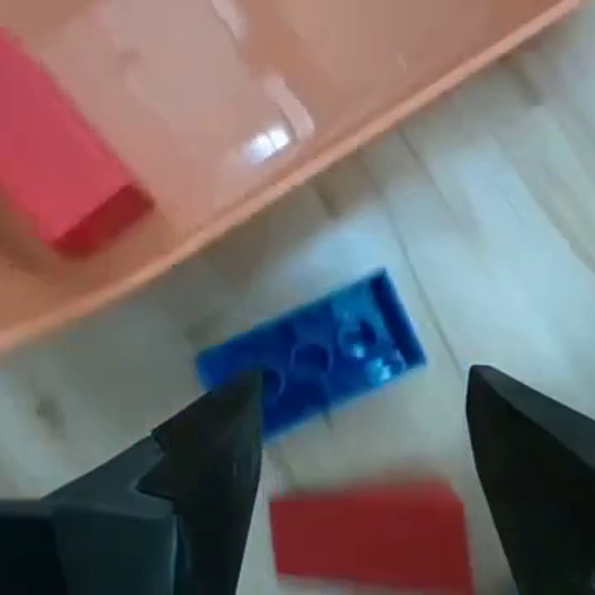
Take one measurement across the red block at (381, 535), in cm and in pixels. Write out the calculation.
Actual size ~ 6.4 cm
Endpoints: (271, 535), (466, 535)
Size in pixels = 466 - 271 = 195 px
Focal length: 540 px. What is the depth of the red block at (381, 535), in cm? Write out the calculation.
Depth = focal length * actual size / size in pixels = 540 * 6.4 / 195 = 17.7 cm
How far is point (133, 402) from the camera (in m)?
0.179
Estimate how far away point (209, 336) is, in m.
0.180
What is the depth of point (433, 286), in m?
0.185
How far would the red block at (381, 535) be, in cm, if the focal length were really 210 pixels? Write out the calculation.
Depth = focal length * actual size / size in pixels = 210 * 6.4 / 195 = 6.9 cm
